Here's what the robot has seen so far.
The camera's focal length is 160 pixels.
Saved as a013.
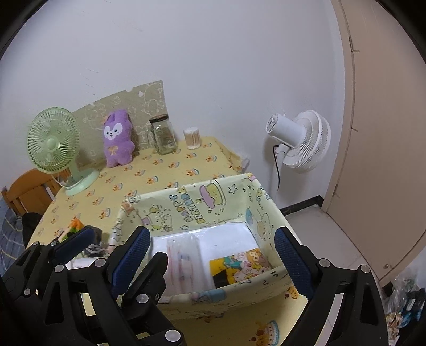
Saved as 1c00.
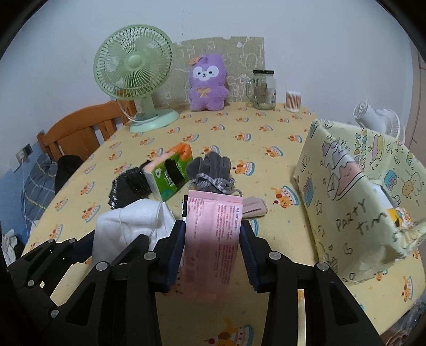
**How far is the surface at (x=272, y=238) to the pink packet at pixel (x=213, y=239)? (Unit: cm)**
about 8.3 centimetres

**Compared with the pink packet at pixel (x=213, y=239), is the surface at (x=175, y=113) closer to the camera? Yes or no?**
no

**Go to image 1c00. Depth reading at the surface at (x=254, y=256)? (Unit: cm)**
about 7.7 centimetres

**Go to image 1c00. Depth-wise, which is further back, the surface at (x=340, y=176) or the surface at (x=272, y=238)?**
the surface at (x=272, y=238)

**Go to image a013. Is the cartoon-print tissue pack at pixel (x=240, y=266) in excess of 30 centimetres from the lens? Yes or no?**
no

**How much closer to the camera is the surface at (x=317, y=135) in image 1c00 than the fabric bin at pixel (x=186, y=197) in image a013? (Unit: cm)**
9.6 centimetres

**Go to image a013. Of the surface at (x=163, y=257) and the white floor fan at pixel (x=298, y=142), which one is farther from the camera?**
the white floor fan at pixel (x=298, y=142)

